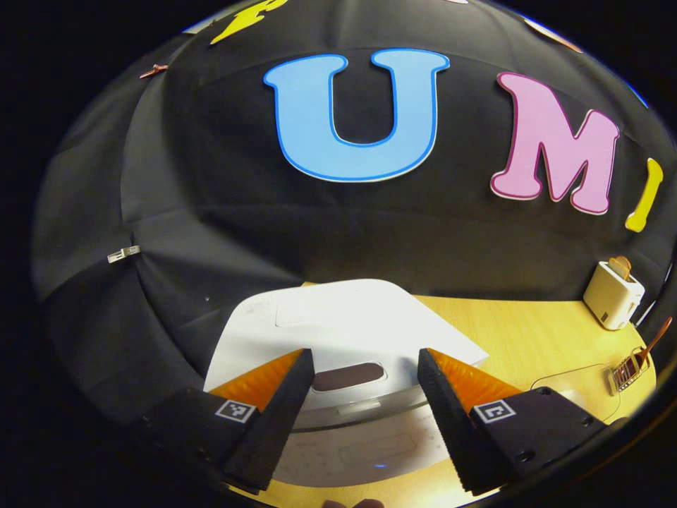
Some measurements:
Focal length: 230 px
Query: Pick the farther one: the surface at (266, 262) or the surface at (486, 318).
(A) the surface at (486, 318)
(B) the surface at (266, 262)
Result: B
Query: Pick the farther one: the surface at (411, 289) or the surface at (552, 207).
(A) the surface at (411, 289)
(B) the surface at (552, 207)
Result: A
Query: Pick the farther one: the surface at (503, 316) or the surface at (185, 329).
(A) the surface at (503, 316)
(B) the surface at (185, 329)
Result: B
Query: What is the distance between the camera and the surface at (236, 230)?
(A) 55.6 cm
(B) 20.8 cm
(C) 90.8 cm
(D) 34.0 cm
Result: A
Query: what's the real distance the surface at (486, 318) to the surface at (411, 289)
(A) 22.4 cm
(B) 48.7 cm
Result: A
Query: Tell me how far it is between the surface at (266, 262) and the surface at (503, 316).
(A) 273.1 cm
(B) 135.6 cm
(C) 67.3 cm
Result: C
